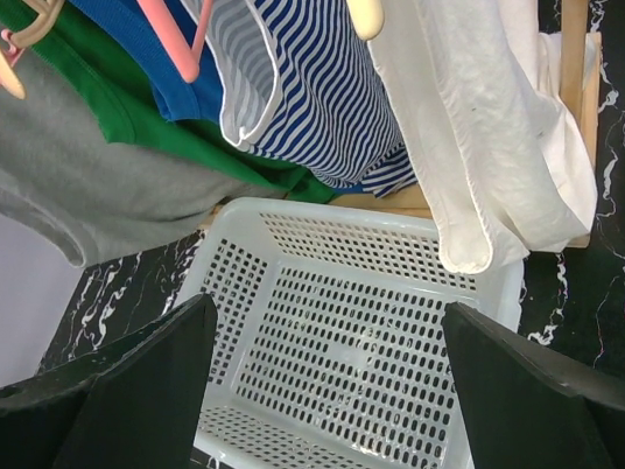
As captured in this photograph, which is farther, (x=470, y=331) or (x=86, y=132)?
(x=86, y=132)

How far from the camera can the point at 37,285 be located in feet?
2.553

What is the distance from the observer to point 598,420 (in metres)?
0.062

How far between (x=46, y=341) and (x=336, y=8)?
2.345 ft

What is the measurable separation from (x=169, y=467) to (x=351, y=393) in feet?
1.324

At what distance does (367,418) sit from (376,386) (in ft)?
0.110

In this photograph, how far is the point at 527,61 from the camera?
0.367 m

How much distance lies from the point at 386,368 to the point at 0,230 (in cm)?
63.6

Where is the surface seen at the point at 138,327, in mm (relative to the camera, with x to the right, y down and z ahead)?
(-258, 138, 679)

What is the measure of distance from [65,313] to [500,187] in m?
0.729

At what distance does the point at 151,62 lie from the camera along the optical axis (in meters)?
0.347

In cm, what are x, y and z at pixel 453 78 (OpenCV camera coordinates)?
(7.0, -7.8, 22.9)

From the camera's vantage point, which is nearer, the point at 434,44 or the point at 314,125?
the point at 434,44

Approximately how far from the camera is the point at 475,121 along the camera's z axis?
0.255 metres

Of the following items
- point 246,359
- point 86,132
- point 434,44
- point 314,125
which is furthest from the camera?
point 246,359

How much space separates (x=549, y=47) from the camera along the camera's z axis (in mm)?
407

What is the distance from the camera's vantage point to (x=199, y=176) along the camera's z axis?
57.2 centimetres

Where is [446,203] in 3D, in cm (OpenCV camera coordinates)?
(9.2, -2.1, 31.1)

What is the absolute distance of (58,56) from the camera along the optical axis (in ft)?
1.141

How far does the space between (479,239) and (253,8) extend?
0.211m

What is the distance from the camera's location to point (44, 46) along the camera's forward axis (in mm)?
338

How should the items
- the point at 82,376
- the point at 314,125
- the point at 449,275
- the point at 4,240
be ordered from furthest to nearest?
the point at 4,240 → the point at 449,275 → the point at 314,125 → the point at 82,376

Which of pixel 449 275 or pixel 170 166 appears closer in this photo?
pixel 449 275
